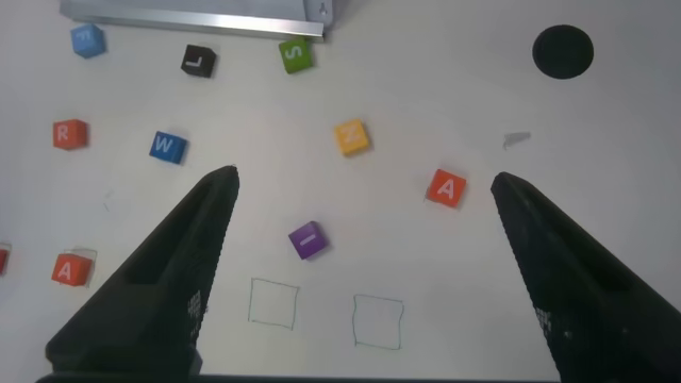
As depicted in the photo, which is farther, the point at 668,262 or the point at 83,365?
the point at 668,262

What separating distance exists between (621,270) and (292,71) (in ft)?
1.17

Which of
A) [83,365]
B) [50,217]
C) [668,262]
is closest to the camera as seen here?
[83,365]

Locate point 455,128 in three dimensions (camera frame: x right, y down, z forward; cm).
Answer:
(12.3, -7.0, 36.0)

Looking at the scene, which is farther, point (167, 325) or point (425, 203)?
point (425, 203)

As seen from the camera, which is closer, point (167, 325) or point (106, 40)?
point (167, 325)

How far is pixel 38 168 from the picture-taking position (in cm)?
41.4

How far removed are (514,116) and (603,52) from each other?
0.11 meters

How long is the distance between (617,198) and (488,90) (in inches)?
6.44

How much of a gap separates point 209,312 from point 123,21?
0.36m

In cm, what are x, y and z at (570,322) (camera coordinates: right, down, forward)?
(5.7, 3.1, 8.3)

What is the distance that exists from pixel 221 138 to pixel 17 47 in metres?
0.31

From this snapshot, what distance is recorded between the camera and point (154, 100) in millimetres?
405

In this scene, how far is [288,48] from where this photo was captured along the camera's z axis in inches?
14.70

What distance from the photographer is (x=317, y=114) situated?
379 mm

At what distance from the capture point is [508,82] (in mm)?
359

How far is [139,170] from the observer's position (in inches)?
15.66

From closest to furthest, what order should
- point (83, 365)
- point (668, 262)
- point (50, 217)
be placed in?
point (83, 365), point (668, 262), point (50, 217)

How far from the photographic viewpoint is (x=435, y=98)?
36.6cm

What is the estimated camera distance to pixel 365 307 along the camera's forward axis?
1.154ft

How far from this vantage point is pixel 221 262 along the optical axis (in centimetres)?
37.5

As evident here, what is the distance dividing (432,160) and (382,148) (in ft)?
0.17

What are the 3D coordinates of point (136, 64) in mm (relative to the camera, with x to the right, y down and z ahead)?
(-242, -158, 413)
